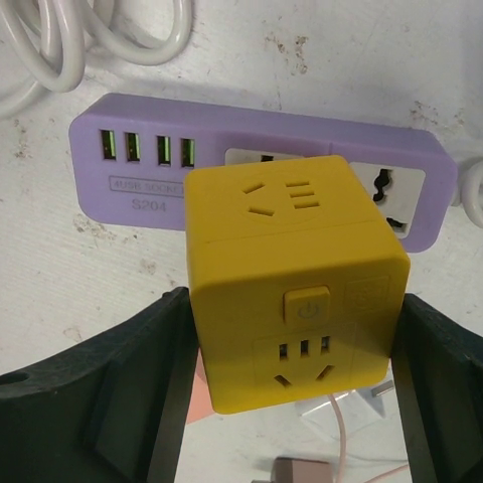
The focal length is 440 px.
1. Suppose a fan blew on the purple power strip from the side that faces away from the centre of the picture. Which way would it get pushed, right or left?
right
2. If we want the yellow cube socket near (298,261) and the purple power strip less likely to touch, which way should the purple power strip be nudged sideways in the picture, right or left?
left
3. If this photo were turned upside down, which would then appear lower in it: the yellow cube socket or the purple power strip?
the purple power strip
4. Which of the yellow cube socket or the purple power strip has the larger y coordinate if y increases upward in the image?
the purple power strip
